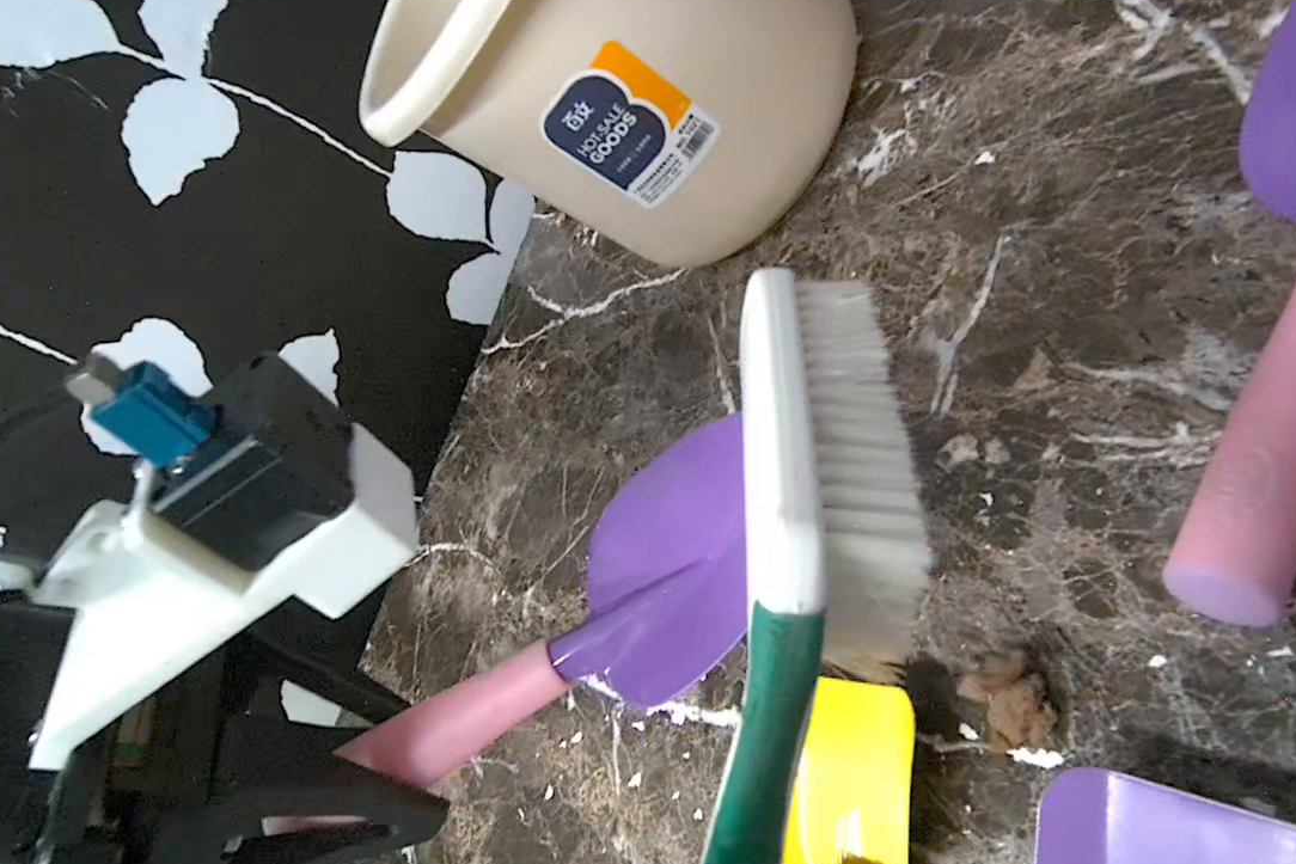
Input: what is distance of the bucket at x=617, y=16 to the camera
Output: 0.319 meters
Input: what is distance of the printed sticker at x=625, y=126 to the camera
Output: 0.351 meters
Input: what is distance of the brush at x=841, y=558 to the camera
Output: 0.111 meters
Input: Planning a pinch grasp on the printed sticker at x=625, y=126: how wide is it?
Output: 0.066 meters
